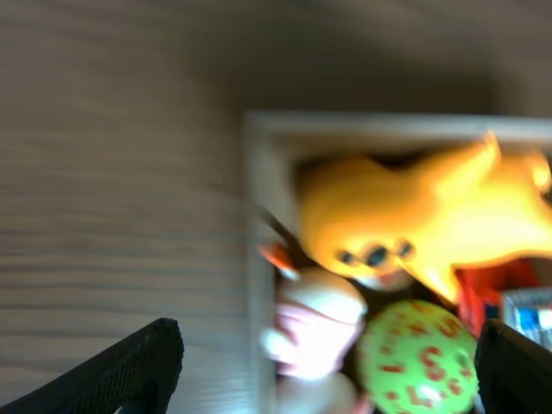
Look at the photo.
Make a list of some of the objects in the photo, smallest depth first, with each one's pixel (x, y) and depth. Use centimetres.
1. green ball: [415, 357]; 19.0 cm
2. white and pink toy: [319, 314]; 20.0 cm
3. red toy: [480, 301]; 21.6 cm

